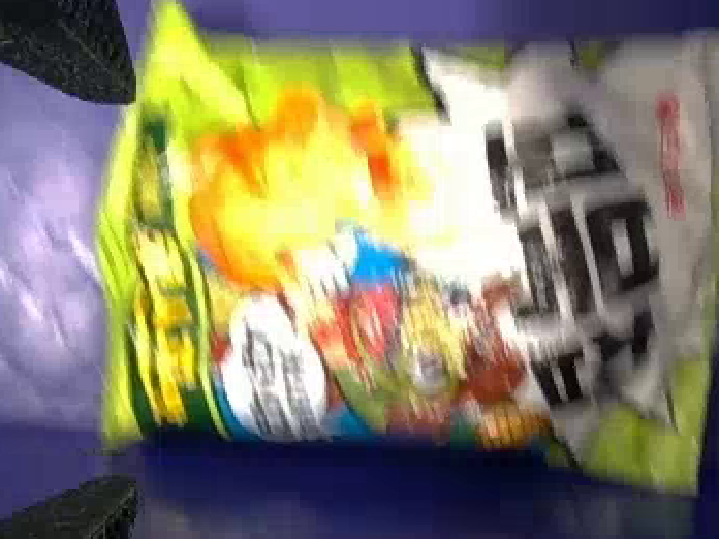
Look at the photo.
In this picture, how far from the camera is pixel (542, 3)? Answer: Approx. 32.3 cm.
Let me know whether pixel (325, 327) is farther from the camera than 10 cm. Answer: Yes.
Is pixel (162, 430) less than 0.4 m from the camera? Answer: Yes.
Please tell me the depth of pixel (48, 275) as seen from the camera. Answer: Approx. 35.0 cm.
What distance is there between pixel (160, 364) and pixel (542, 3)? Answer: Approx. 20.3 cm.
